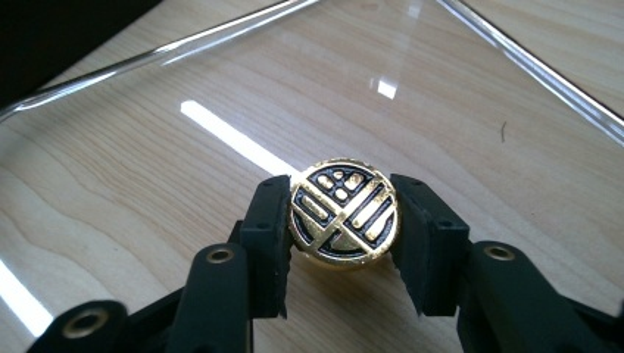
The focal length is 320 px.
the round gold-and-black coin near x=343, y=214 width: 0.026 m
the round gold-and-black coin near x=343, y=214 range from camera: 0.077 m
